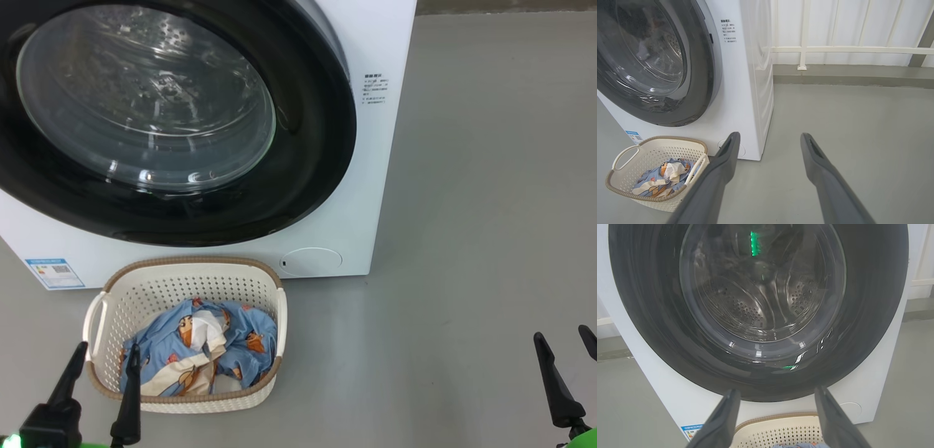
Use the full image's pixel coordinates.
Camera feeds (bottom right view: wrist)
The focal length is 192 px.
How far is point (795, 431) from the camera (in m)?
0.531
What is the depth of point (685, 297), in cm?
34.0
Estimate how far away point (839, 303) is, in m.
0.369
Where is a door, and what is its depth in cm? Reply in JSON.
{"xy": [867, 320], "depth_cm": 35.9}
